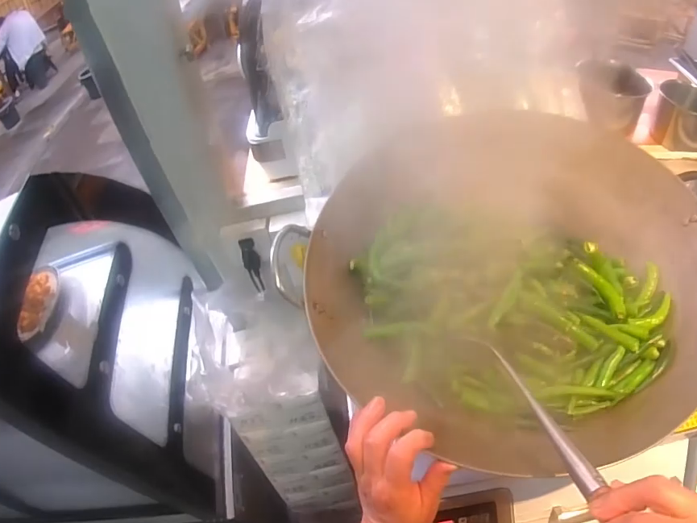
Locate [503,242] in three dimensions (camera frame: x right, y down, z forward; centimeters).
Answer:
(17.2, -2.4, 54.0)

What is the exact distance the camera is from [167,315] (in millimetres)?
936

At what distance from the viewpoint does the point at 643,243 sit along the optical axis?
0.507 metres

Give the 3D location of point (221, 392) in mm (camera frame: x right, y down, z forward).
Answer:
(-211, 198, 763)

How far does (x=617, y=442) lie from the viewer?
0.350 m

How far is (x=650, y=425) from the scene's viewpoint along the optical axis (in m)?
0.348

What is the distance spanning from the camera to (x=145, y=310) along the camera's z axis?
846 millimetres

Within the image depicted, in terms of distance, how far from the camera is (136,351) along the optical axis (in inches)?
30.70

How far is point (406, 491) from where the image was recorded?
1.228ft

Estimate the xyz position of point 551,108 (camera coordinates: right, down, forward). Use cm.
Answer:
(27.0, -22.8, 64.0)

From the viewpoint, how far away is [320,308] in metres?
0.494

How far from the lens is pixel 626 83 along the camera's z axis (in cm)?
82.1
